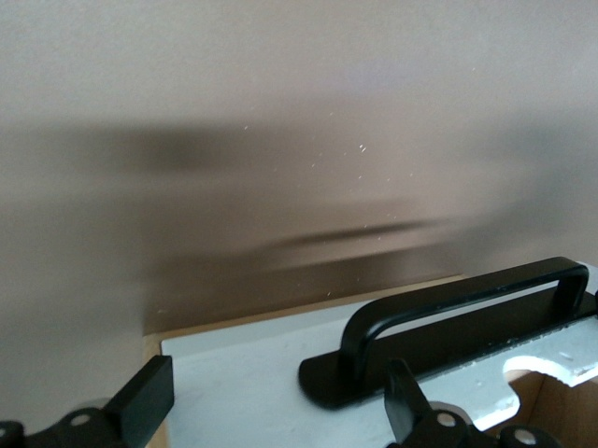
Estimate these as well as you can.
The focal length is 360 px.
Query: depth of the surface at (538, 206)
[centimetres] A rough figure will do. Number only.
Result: 44
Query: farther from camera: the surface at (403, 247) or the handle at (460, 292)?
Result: surface at (403, 247)
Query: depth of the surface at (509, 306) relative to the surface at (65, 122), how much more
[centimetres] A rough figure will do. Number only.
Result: 5
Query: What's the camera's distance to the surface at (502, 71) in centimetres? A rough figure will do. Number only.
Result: 33
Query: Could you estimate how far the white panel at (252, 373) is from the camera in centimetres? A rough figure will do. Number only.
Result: 21
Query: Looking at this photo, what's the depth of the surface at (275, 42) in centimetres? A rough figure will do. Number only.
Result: 24
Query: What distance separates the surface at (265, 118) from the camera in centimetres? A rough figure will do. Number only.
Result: 25
